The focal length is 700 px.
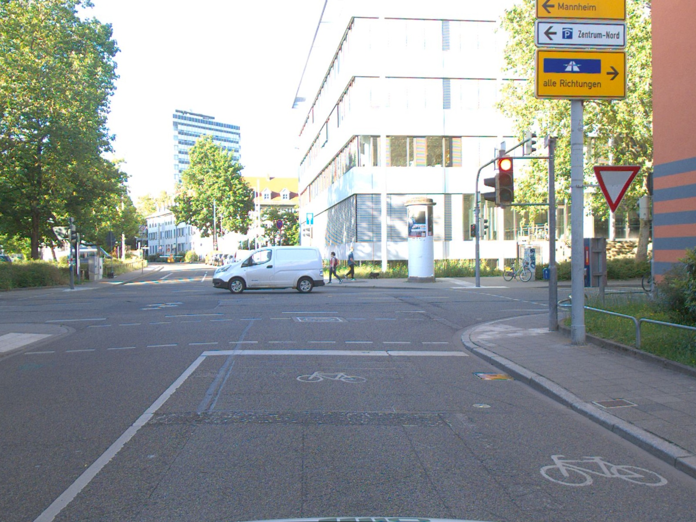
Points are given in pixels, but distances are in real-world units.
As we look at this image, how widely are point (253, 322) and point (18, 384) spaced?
23.1 feet

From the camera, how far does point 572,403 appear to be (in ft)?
25.4

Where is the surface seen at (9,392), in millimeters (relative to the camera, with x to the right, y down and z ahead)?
(-4185, 1551, 8628)

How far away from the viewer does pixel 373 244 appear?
155ft

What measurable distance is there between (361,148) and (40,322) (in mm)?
36723

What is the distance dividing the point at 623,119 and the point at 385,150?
585 inches

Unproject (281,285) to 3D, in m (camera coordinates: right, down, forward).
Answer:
(-2.66, 0.93, 28.11)

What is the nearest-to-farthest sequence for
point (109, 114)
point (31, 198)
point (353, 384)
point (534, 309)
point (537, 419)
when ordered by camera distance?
point (537, 419) → point (353, 384) → point (534, 309) → point (109, 114) → point (31, 198)

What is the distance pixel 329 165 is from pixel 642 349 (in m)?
53.6

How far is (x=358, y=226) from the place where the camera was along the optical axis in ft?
154

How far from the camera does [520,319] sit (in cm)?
1647

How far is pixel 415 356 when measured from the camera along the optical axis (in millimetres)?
11106

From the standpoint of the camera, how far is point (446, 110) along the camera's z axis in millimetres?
47806

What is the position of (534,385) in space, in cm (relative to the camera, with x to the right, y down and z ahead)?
(233, 149, 884)

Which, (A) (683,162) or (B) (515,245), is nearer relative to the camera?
(A) (683,162)

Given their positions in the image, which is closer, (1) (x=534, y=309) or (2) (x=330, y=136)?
(1) (x=534, y=309)

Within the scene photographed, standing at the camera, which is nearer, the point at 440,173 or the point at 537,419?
the point at 537,419

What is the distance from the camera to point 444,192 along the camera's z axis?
157 feet

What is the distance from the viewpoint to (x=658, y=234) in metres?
17.3

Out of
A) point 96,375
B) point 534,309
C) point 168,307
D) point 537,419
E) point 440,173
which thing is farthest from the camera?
point 440,173

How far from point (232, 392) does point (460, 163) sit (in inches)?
1653

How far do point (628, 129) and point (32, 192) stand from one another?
32348 mm

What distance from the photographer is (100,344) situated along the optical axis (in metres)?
13.0
